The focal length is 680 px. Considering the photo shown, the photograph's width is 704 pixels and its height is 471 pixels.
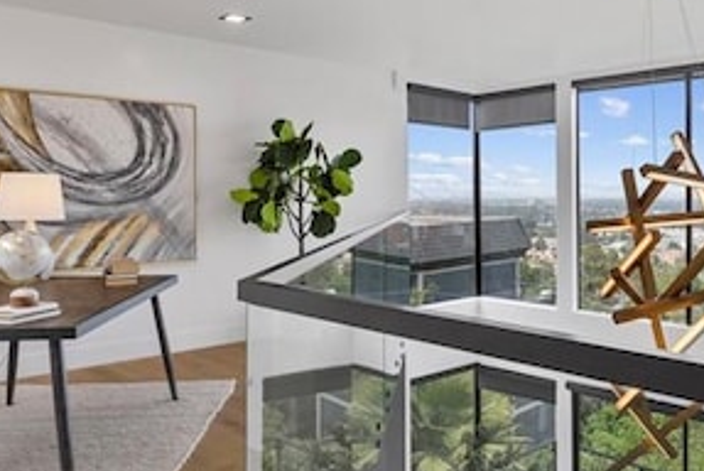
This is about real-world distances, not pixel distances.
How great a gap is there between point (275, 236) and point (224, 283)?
580 mm

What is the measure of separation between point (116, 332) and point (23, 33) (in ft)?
6.87

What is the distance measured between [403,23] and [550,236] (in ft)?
10.1

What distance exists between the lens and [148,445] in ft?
11.0

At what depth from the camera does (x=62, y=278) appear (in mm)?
4353

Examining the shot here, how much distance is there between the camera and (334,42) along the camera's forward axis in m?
5.38

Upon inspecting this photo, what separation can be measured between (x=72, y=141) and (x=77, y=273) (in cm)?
90

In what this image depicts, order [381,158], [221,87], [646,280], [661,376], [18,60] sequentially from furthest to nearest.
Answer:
[381,158] > [221,87] > [18,60] > [646,280] > [661,376]

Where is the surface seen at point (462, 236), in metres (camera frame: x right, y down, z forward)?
(1.23, 0.01, 7.29)

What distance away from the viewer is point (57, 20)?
15.9 feet

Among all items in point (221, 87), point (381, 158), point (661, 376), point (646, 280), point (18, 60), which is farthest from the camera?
point (381, 158)

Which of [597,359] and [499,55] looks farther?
[499,55]

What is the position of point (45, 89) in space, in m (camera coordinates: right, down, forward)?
(-1.99, -0.98, 4.82)

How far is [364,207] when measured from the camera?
257 inches

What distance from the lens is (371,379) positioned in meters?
2.11

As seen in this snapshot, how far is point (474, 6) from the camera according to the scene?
4206 millimetres

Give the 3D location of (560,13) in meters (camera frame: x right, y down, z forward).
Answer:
(1.38, -1.46, 4.28)

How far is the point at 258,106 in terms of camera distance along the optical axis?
579 cm

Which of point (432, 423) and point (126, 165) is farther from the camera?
point (126, 165)

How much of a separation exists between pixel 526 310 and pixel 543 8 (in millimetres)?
3667

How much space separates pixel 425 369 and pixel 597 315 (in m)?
4.15

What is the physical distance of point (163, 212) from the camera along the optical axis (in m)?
5.33

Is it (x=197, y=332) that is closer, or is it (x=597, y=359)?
(x=597, y=359)
